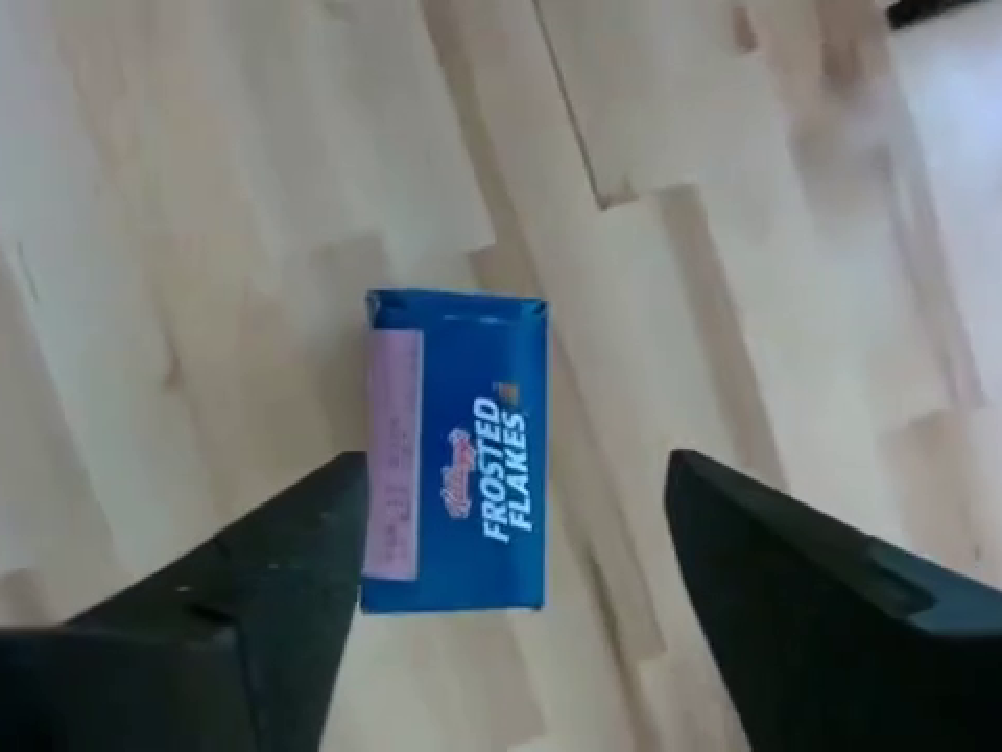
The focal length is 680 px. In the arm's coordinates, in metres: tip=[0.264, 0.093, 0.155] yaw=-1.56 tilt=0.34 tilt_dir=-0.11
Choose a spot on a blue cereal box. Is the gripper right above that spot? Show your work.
Blue cereal box: at (458, 379)
Where the gripper would land: (511, 450)
Offset right in the image ≈ -0.012 m
Offset up in the image ≈ 0.016 m
Image right, in the arm's axes = (cos(yaw), sin(yaw)) = (cos(-1.56), sin(-1.56)) = (0.011, -1.000)
Image up, in the arm's axes = (-sin(yaw), cos(yaw)) = (1.000, 0.011)
Move = offset right × image right + offset up × image up = -0.012 × (0.011, -1.000) + 0.016 × (1.000, 0.011) = (0.016, 0.012) m
Goal = tip + move = (0.264, 0.093) + (0.016, 0.012) = (0.280, 0.105) m
Distance to move = √(0.016² + 0.012²) = 0.02000 m
Lined up (within 0.02 m)? 0.02000 ≥ 0.02, so no
